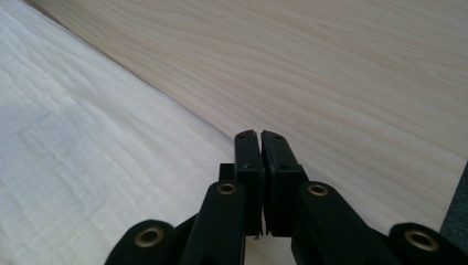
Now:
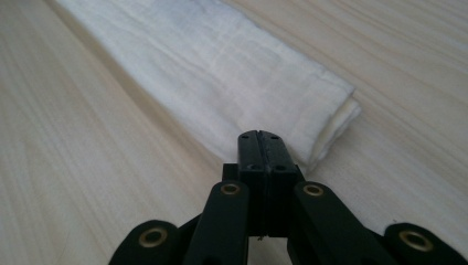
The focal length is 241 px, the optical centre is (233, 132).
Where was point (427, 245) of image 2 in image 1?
on the gripper
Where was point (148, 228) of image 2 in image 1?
on the gripper
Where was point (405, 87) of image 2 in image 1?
hidden
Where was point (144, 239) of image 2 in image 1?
on the gripper
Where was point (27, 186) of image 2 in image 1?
out of view
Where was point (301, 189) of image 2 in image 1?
on the gripper
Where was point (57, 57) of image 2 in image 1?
out of view
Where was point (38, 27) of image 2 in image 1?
out of view
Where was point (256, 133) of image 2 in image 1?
moved
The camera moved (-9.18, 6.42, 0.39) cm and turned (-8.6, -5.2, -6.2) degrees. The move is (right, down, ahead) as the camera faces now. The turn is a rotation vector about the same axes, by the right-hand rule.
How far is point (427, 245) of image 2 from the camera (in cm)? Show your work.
Match in image 1: it moves with the camera, so can't triangulate
Estimated depth ≈ 5.2 cm
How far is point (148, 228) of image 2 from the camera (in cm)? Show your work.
Match in image 1: it moves with the camera, so can't triangulate
Estimated depth ≈ 5.9 cm
